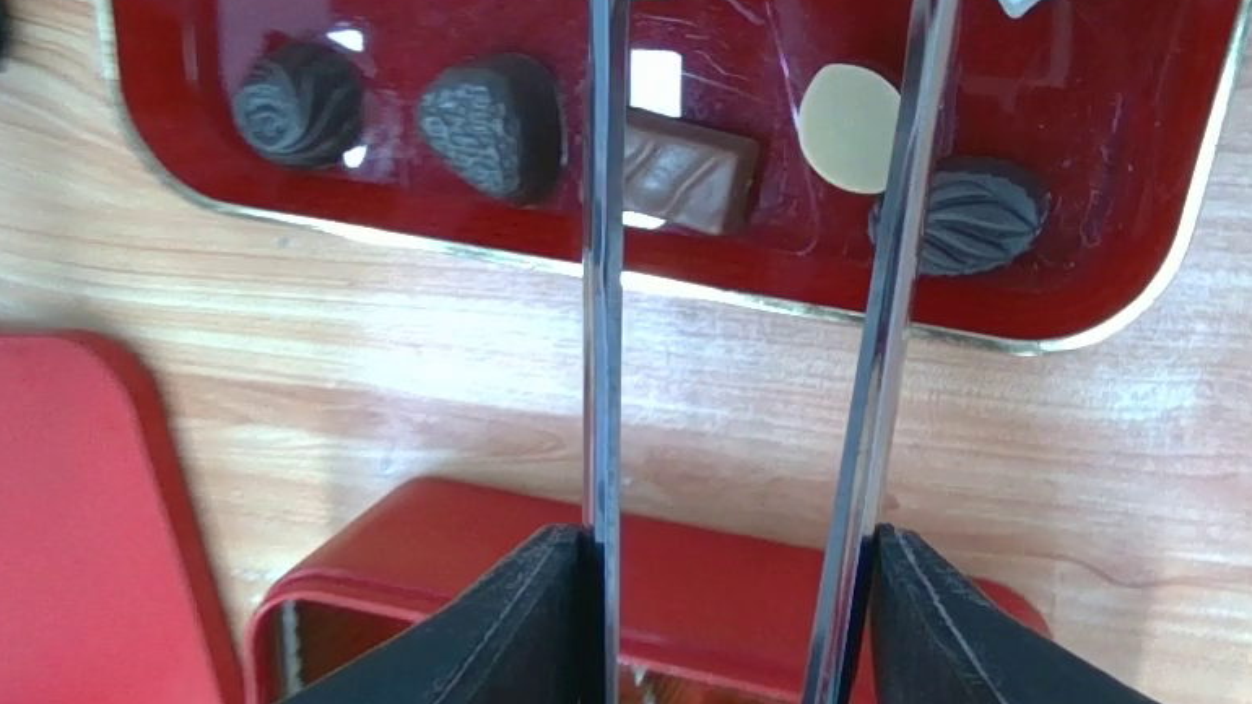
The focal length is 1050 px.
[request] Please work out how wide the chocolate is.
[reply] 31 millimetres
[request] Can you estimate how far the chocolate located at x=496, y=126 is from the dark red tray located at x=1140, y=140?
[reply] 134 millimetres
